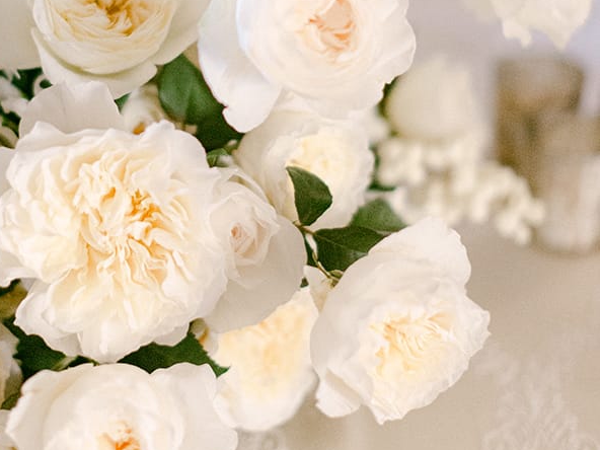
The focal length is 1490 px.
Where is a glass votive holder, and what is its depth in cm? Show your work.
Pixel: (532, 106)
Endpoints: (512, 168), (550, 56)
Apparent size = sqrt((550 - 512)^2 + (168 - 56)^2) = 118 px
Physical size: about 6.9 cm
Depth = focal length * physical size / apparent size = 1490 * 6.9 / 118 = 87.1 cm
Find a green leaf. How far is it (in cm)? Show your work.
Pixel: (173, 356)
Endpoints: (121, 359), (227, 367)
Apparent size = sqrt((227 - 121)^2 + (367 - 359)^2) = 106 px
Physical size: about 4.1 cm
Depth = focal length * physical size / apparent size = 1490 * 4.1 / 106 = 57.6 cm
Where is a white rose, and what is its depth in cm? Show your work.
Pixel: (101, 226)
Endpoints: (24, 117), (178, 340)
Apparent size = sqrt((178 - 24)^2 + (340 - 117)^2) = 271 px
Physical size: about 9.4 cm
Depth = focal length * physical size / apparent size = 1490 * 9.4 / 271 = 51.7 cm
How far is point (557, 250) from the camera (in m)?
0.801
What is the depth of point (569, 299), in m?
0.769
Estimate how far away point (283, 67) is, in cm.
53.7
